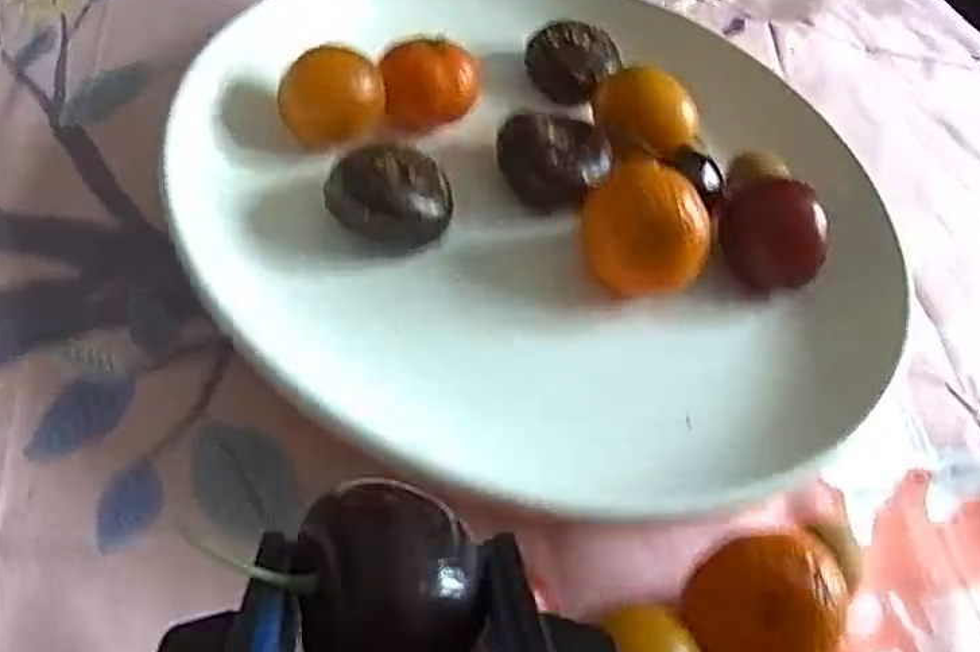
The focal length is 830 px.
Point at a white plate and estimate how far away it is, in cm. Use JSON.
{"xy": [477, 361], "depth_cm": 23.9}
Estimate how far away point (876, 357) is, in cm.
22.7
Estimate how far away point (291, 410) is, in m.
0.229
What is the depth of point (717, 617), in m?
0.177
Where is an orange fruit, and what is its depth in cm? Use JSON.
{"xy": [642, 228], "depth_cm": 23.6}
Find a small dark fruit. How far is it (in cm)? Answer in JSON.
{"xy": [395, 605], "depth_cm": 10.4}
